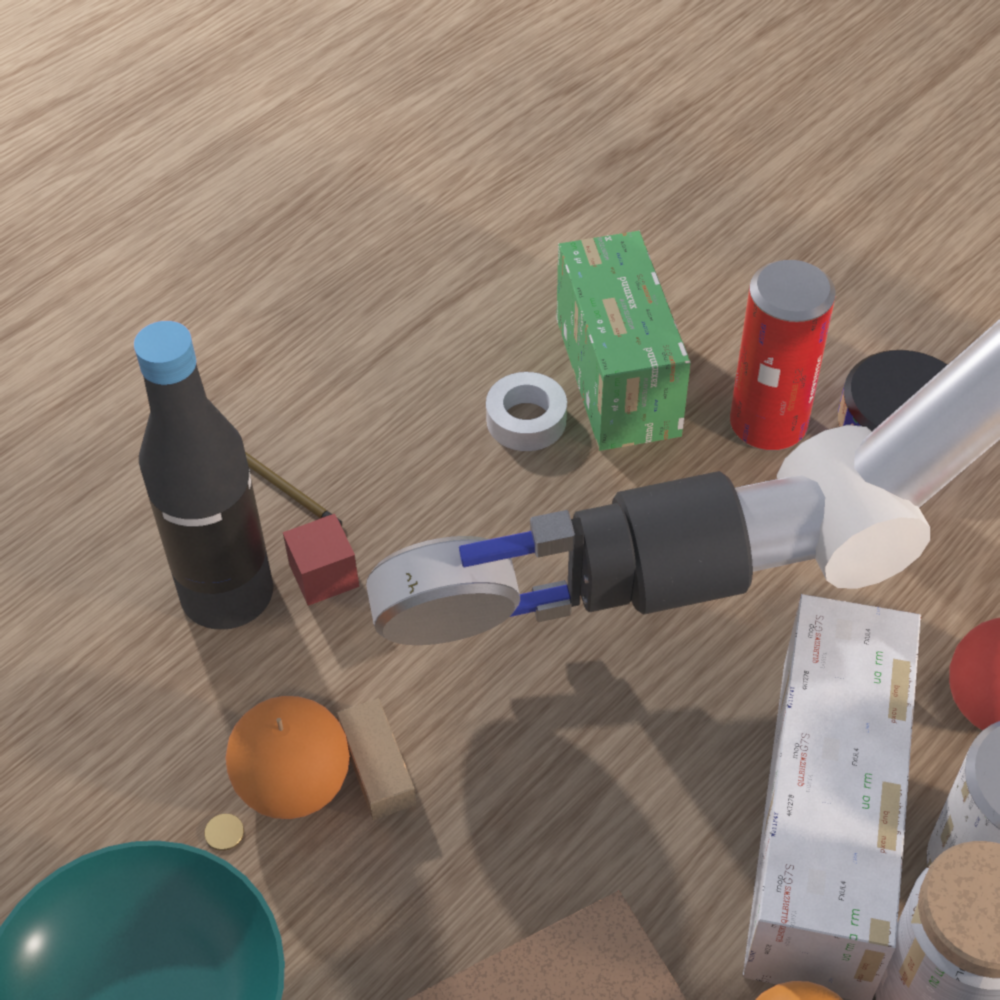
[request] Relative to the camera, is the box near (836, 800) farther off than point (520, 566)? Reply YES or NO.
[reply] NO.
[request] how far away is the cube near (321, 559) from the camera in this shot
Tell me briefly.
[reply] It's 101.1 centimetres away.
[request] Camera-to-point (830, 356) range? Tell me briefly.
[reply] Depth: 115.7 centimetres.
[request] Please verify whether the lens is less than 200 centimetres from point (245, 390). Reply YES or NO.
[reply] YES.
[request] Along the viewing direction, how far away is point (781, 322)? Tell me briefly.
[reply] Estimated at 100.3 centimetres.
